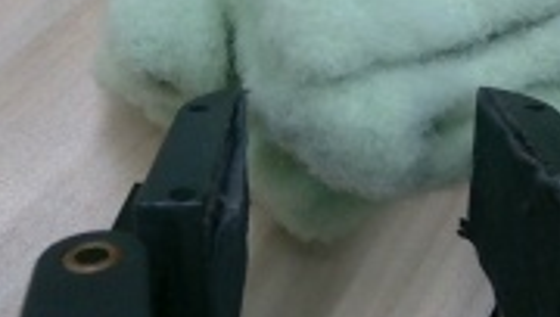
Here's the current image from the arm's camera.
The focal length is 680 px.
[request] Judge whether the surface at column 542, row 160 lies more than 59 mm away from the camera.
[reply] yes
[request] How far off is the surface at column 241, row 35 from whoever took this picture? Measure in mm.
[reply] ~116 mm
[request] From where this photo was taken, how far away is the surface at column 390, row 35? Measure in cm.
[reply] ~10.1 cm
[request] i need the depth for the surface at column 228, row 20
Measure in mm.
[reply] ~120 mm
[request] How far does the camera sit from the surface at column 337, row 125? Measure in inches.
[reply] ~4.0 in
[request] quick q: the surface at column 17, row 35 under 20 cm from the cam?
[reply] yes
